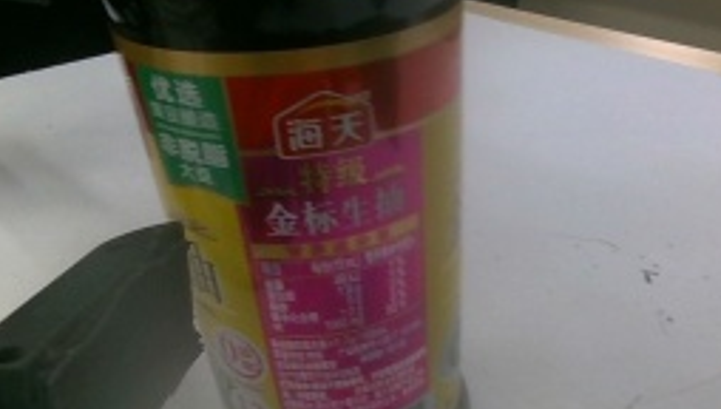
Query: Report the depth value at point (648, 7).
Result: Approximately 1395 mm.
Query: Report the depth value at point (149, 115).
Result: Approximately 103 mm.
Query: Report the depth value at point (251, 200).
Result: Approximately 100 mm.
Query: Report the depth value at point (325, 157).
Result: Approximately 96 mm.
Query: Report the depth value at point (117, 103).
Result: Approximately 437 mm.
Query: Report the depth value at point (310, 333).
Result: Approximately 113 mm.
